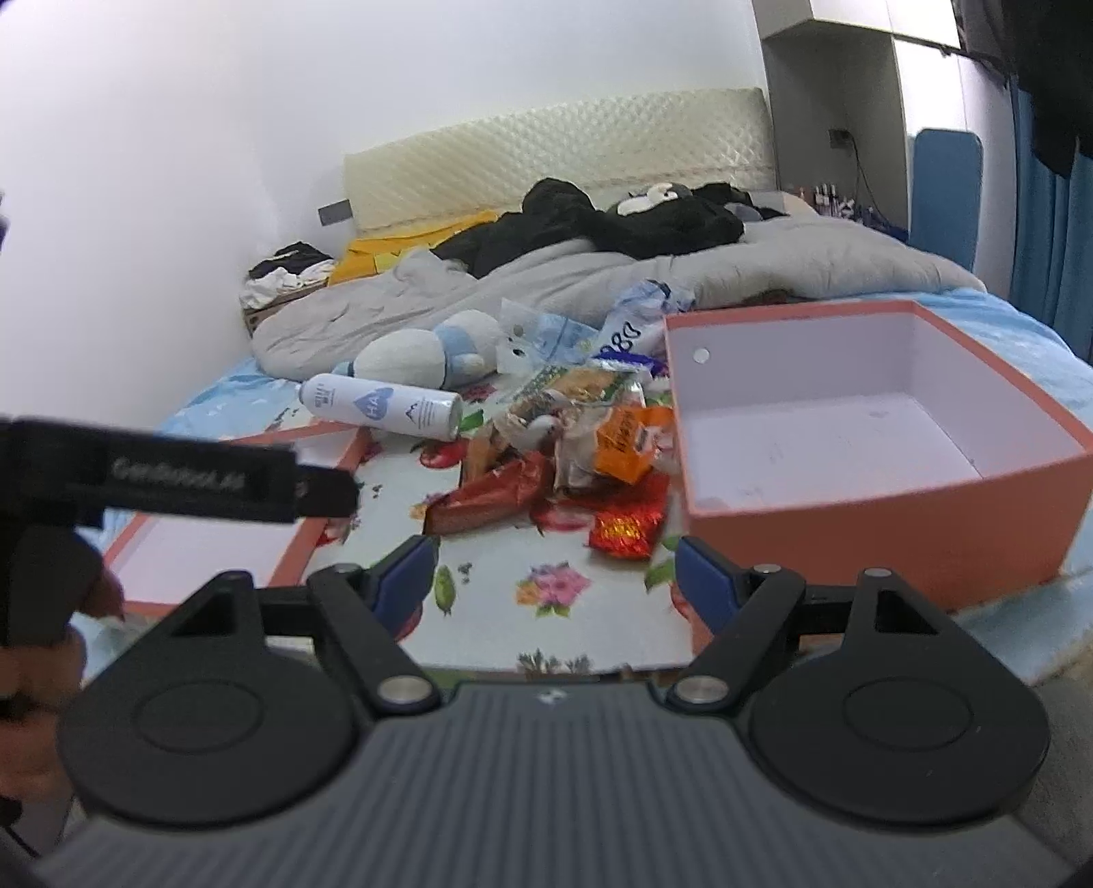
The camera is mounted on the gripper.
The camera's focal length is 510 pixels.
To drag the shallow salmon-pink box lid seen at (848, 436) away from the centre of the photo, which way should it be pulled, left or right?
right
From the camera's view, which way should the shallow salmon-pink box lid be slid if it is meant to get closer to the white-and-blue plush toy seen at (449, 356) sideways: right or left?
left
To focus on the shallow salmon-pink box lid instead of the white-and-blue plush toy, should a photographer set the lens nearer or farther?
nearer
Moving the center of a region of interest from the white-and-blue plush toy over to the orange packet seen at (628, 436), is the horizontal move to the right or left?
right
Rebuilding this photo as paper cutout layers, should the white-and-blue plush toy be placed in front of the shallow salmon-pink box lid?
no
